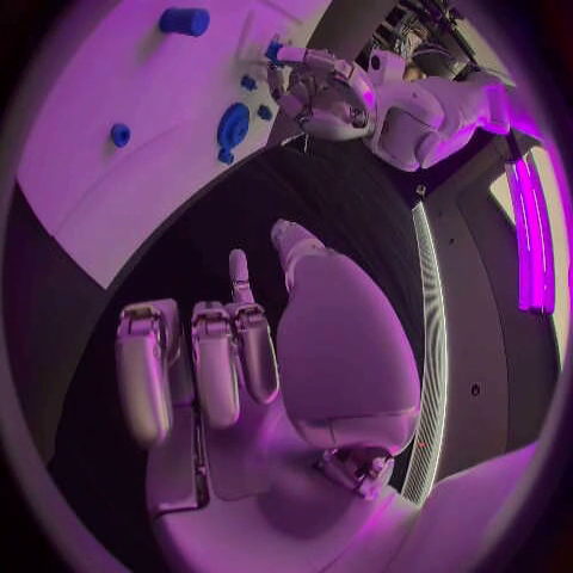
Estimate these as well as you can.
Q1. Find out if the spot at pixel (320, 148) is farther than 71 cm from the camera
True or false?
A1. True

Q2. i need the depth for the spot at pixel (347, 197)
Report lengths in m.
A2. 1.122 m

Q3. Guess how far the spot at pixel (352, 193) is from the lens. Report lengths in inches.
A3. 46.0 in

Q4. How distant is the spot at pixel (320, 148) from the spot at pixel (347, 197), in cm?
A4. 44.7 cm

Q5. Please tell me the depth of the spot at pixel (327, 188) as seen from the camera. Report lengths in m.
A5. 1.042 m

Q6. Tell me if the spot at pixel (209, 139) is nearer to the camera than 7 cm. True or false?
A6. False

